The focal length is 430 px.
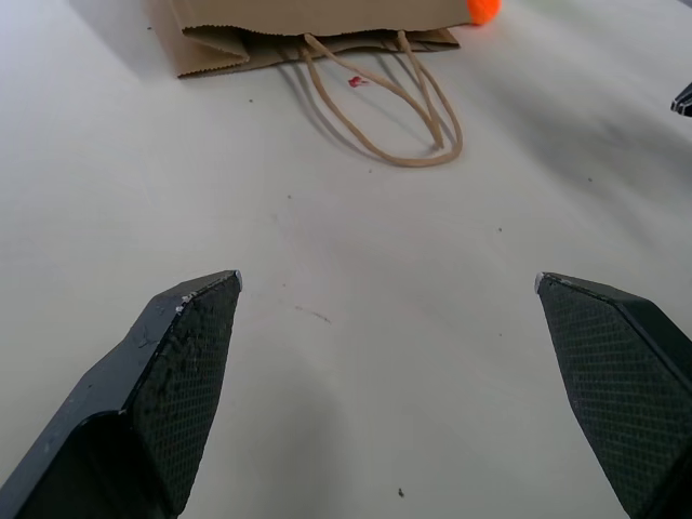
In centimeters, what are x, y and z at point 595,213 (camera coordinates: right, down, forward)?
(14.2, -2.6, 24.1)

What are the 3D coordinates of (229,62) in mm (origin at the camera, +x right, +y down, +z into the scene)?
(-63, -107, 229)

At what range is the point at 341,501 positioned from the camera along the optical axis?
4.68 inches

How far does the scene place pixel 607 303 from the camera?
75 millimetres

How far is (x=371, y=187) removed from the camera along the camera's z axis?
20.7 cm

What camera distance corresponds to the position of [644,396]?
6.5cm

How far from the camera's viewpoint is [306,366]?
144mm

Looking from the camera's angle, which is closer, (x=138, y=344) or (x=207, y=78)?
(x=138, y=344)

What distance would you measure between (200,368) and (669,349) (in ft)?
0.25

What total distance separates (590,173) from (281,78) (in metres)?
0.20

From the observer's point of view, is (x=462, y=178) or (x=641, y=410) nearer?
(x=641, y=410)

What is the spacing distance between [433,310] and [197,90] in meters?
0.16

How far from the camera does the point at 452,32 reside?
1.091 feet

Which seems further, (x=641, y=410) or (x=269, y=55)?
(x=269, y=55)

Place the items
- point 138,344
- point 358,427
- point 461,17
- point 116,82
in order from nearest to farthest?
1. point 138,344
2. point 358,427
3. point 116,82
4. point 461,17

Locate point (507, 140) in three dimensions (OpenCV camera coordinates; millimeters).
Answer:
(99, -74, 261)

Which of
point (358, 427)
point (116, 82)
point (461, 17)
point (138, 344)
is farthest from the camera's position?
point (461, 17)

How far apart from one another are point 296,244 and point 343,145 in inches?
2.78

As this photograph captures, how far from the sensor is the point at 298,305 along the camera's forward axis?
0.524 feet

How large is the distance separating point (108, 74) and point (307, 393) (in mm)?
191

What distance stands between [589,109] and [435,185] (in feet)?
0.60

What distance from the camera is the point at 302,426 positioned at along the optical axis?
128 millimetres

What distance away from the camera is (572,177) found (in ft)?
0.84
